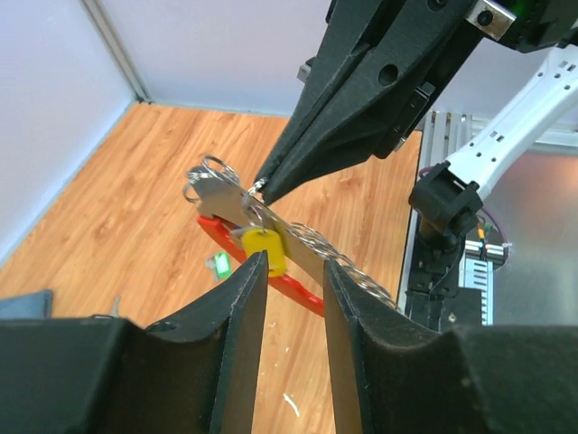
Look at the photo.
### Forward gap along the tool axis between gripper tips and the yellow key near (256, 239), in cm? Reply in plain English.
Along the tool axis, the yellow key near (256, 239) sits beyond the tool tip by 3.0 cm.

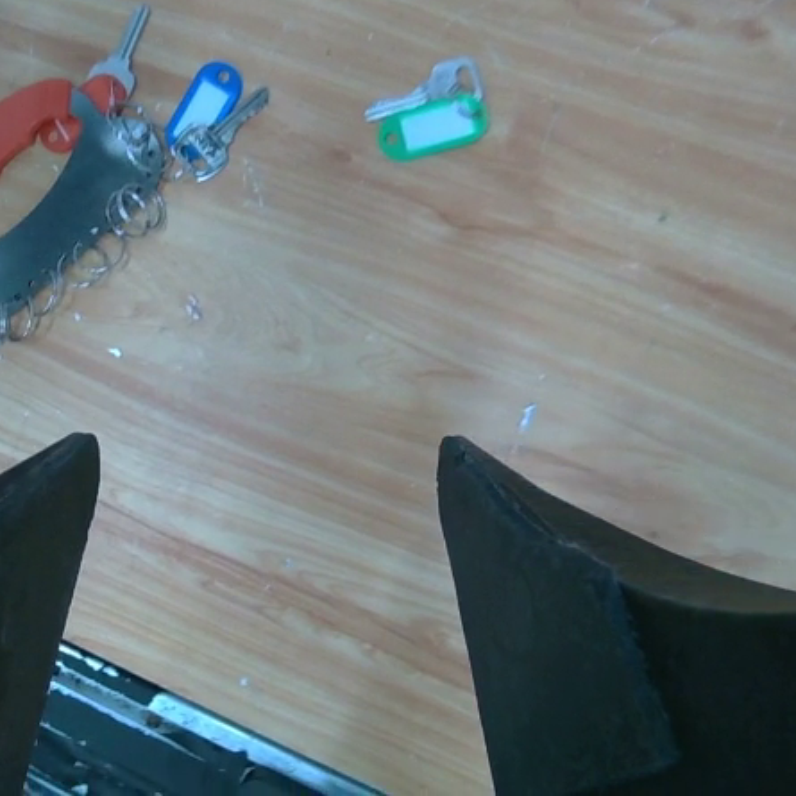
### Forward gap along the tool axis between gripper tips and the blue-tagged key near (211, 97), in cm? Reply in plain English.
Along the tool axis, the blue-tagged key near (211, 97) sits beyond the tool tip by 22.6 cm.

